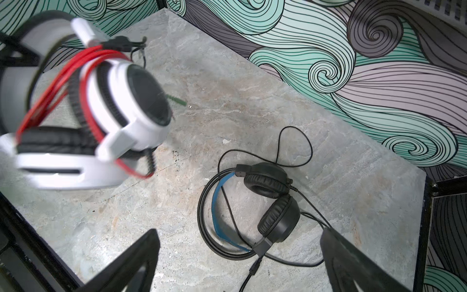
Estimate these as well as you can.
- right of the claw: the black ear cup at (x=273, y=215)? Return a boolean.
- true
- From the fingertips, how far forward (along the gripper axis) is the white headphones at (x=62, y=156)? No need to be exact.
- 60 millimeters along the approach axis.
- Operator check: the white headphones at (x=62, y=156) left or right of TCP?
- For the white headphones at (x=62, y=156), it's left.
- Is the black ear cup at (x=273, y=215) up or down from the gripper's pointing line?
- In the end effector's frame, pointing straight at the black ear cup at (x=273, y=215) requires the gripper to move down.
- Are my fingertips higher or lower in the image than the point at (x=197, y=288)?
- The fingertips are higher in the image.
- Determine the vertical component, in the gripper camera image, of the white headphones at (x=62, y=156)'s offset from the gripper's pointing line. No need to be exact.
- 15 millimeters up in the wrist view.
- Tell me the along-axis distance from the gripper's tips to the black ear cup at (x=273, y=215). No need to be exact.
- The black ear cup at (x=273, y=215) is 162 millimeters ahead.
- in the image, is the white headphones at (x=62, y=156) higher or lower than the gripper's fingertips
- In the image, the white headphones at (x=62, y=156) appears higher than the gripper's fingertips.
